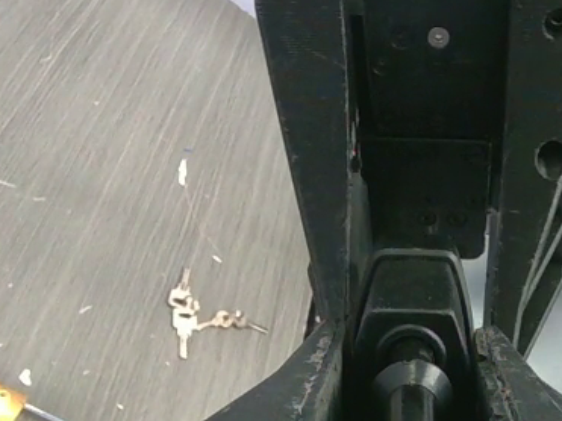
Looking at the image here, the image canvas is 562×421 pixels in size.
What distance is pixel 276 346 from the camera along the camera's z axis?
572 mm

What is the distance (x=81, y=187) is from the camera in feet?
1.86

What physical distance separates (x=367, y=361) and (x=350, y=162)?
7.0cm

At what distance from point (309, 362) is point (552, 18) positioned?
102 millimetres

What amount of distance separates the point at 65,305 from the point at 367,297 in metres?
0.41

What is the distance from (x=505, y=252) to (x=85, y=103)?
1.700 feet

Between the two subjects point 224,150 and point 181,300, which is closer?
point 181,300

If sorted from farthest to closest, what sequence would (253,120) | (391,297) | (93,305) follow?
(253,120) > (93,305) > (391,297)

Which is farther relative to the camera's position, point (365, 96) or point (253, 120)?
point (253, 120)

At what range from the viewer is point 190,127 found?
66.5 centimetres

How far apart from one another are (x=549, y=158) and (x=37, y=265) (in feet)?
1.40

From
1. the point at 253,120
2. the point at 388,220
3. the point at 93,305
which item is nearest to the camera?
the point at 388,220

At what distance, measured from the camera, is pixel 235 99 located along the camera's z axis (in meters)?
0.72

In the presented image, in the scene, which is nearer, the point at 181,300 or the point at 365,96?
the point at 365,96

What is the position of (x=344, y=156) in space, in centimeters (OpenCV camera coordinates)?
(1.7, -1.4, 17.1)

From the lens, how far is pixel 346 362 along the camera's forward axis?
0.400ft

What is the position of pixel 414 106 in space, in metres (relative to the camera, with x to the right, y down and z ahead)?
(0.038, -0.029, 0.184)

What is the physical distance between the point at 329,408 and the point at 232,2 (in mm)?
756

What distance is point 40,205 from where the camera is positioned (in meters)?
0.54

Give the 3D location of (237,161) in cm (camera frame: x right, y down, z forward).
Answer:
(-4.0, -4.8, 67.3)

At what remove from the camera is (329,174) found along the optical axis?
0.566 ft

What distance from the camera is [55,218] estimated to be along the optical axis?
1.768ft

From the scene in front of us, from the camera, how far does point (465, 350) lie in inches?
4.55
